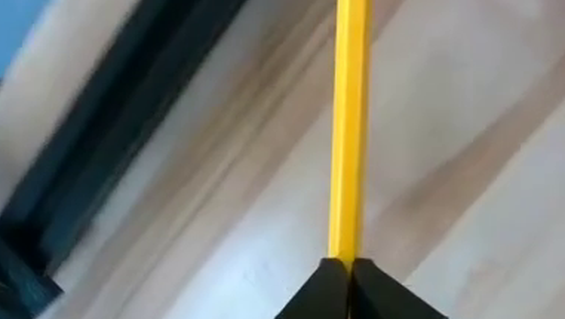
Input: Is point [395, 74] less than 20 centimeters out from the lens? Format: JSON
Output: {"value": true}
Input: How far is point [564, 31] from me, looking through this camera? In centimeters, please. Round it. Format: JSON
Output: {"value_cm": 14}
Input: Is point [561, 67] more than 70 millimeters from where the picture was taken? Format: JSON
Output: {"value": true}
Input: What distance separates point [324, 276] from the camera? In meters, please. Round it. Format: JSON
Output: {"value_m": 0.09}
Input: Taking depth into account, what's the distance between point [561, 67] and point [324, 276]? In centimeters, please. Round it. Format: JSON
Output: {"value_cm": 11}
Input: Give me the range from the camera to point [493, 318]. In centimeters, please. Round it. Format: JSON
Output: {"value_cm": 16}
